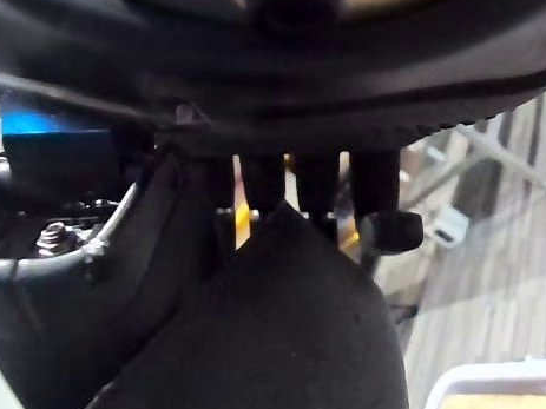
Q1. distance camera pixel (320, 351)
A1. Seen from the camera, pixel (320, 351) lies at a depth of 64 mm.

Q2. Give the pixel coordinates of a plastic housing.
A2. (273, 390)

Q3. In this image, is pixel (112, 158) over 100 mm away from the camera? Return a boolean.
A3. false

